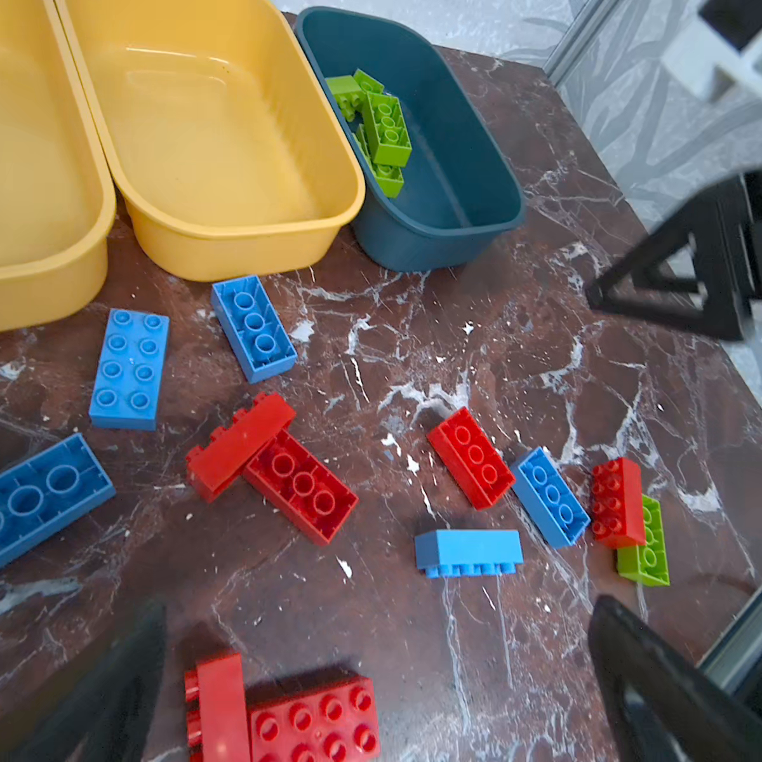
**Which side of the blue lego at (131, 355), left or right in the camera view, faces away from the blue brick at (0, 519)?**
Right.

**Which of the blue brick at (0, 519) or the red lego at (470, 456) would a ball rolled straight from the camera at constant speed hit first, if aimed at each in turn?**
The blue brick.

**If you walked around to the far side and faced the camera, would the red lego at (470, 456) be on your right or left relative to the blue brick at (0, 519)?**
Left.

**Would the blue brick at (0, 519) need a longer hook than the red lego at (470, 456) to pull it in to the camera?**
No.

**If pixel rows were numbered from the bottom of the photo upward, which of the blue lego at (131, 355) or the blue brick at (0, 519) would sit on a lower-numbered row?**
The blue brick.

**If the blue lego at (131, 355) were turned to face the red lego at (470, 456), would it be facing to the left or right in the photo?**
Right.

